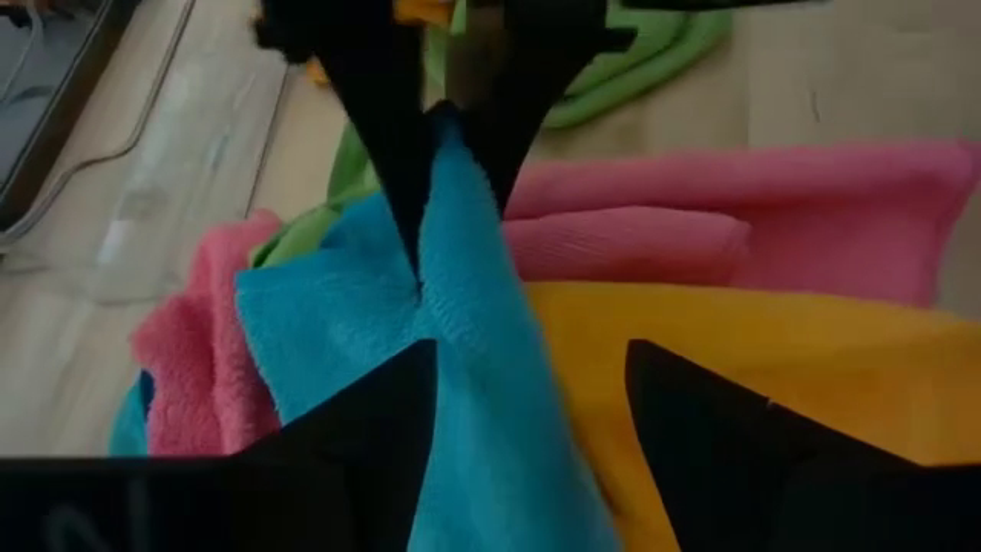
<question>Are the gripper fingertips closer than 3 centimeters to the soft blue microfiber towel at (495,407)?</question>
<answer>yes</answer>
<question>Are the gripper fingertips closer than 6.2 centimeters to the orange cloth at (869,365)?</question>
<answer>no</answer>
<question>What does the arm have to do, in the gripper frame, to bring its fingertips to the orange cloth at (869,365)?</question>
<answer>right 10.8 centimeters, then down 2.3 centimeters, then forward 4.1 centimeters</answer>
